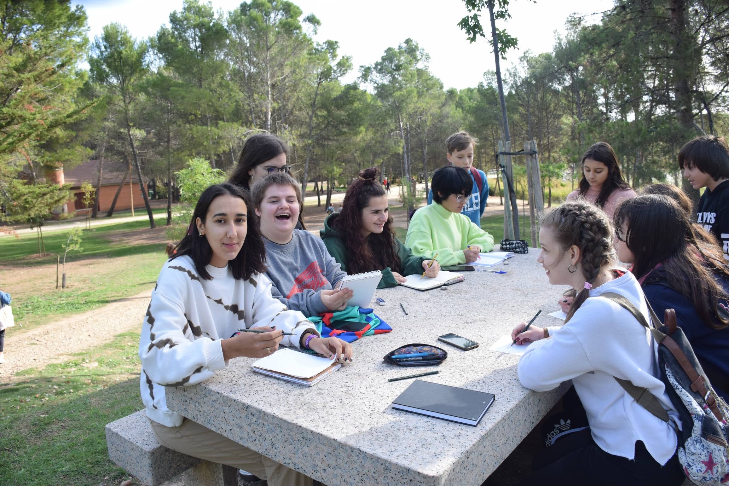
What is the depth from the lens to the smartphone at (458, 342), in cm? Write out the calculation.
Edges: (442, 335), (474, 348)
Real size across the line of sight ≈ 17.0 cm
Size in the image = √((474 - 442)² + (348 - 335)²) = 35 px
Focal length ≈ 500 px
Depth = focal length · real size / size in the image = 500 · 17.0 / 35 = 242.9 cm
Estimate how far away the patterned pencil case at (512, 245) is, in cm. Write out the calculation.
Edges: (500, 245), (528, 247)
Real size across the line of sight ≈ 27.1 cm
Size in the image = √((528 - 500)² + (247 - 245)²) = 28 px
Depth = focal length · real size / size in the image = 500 · 27.1 / 28 = 483.9 cm
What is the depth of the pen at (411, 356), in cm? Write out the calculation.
Edges: (391, 358), (438, 353)
Real size across the line of sight ≈ 20.8 cm
Size in the image = √((438 - 391)² + (358 - 353)²) = 47 px
Depth = focal length · real size / size in the image = 500 · 20.8 / 47 = 221.3 cm
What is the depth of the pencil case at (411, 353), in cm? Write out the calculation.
Edges: (385, 355), (447, 355)
Real size across the line of sight ≈ 27.8 cm
Size in the image = 447 - 385 = 62 px
Depth = focal length · real size / size in the image = 500 · 27.8 / 62 = 224.2 cm
